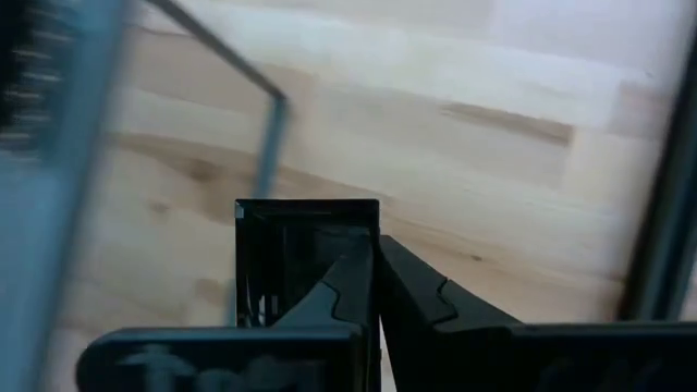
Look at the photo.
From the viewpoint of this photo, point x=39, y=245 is 0.327 m away.
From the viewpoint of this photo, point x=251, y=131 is 0.284 m away.
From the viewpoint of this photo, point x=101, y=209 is 0.314 m away.
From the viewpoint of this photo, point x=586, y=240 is 0.220 m away.
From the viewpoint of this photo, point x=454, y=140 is 0.245 m away.
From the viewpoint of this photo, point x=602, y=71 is 0.226 m away.
